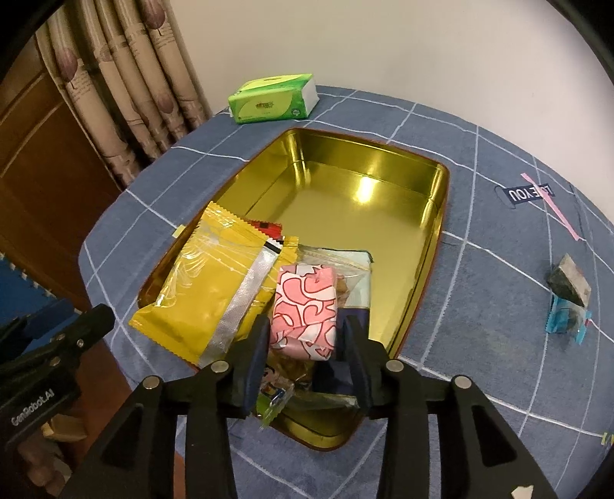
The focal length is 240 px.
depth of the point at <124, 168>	0.568m
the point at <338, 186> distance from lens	0.238m
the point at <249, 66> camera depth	0.466m
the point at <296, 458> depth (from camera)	0.120m
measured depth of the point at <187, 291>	0.126m
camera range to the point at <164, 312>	0.115m
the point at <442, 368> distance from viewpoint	0.138m
